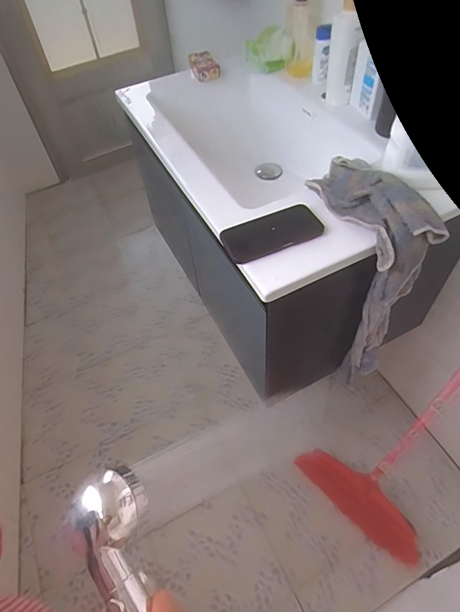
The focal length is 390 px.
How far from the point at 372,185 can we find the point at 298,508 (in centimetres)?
95.0

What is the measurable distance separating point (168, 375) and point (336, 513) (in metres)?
0.695

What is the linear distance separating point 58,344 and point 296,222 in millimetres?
1192

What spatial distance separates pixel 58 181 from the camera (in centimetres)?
215.8

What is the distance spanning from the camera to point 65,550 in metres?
1.154

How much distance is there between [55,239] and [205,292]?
1011 mm

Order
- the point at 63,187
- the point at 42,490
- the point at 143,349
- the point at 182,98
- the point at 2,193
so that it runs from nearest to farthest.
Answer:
the point at 182,98 < the point at 42,490 < the point at 143,349 < the point at 2,193 < the point at 63,187

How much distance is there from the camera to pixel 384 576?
107.0 cm

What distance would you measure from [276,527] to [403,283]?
0.844 m

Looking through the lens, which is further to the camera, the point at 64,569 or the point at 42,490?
the point at 42,490

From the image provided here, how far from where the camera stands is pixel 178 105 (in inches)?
40.16

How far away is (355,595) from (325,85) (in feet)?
4.257

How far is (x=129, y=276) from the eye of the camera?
5.681 ft

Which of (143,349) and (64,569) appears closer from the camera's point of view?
(64,569)

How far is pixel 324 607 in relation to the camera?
1051mm

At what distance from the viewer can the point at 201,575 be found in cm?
109.9

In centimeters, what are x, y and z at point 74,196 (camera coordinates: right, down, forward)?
(-82.3, -58.0, 202.7)

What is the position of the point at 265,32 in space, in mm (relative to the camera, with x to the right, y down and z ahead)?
(92, -709, 985)

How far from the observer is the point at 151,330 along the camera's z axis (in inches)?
60.98

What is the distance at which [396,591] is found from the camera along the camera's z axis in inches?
41.75

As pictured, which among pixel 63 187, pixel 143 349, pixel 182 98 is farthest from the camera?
pixel 63 187

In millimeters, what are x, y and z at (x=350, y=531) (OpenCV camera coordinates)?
(333, 626, 1120)

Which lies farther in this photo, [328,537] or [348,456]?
[348,456]
